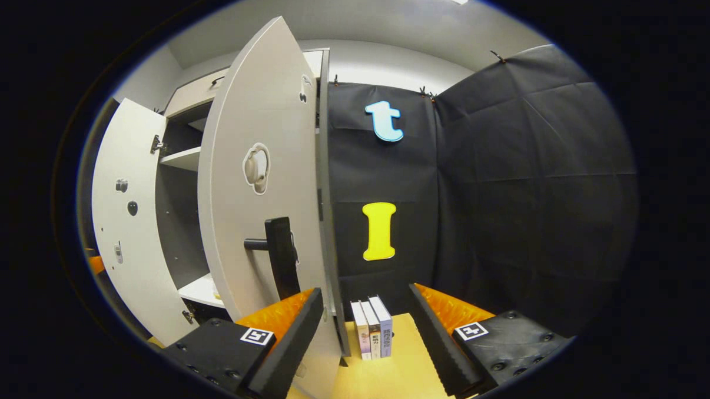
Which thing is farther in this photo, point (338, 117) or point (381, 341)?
point (338, 117)

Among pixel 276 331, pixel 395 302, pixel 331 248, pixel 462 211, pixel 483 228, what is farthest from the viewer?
pixel 395 302

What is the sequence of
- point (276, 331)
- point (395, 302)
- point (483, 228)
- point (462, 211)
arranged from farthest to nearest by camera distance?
point (395, 302) > point (462, 211) > point (483, 228) > point (276, 331)

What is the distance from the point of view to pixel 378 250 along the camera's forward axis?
922 millimetres

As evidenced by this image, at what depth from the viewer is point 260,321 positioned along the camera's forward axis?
80mm

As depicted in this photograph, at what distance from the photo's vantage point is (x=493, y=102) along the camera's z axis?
56.0 centimetres

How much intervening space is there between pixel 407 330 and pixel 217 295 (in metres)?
0.785

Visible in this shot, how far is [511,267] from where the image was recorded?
527mm

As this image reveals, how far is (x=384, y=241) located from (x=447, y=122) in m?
0.837

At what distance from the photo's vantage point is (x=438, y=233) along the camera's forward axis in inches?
38.76

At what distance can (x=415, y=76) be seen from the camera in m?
1.030

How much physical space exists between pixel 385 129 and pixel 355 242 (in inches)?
26.71

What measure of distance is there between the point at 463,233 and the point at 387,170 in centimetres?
53.8

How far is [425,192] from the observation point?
3.219 feet

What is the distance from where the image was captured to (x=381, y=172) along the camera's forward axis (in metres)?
0.931

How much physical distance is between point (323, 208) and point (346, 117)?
2.424 ft

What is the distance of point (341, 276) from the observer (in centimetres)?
87.7

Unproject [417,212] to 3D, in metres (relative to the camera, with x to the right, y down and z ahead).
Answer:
(0.337, 0.080, 0.969)

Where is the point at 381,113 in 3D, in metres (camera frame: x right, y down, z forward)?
(0.142, -0.540, 0.934)

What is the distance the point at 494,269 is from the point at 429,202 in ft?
1.776

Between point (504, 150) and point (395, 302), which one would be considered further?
point (395, 302)

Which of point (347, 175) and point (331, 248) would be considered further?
point (347, 175)

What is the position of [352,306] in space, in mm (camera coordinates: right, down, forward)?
(-11, 424, 559)
